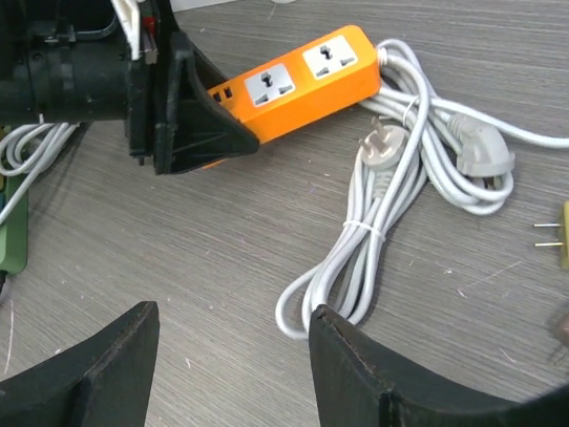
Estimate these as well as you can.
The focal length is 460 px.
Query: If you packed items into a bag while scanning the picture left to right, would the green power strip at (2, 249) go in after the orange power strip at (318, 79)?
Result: no
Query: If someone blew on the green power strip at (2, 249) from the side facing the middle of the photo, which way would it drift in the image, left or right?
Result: left
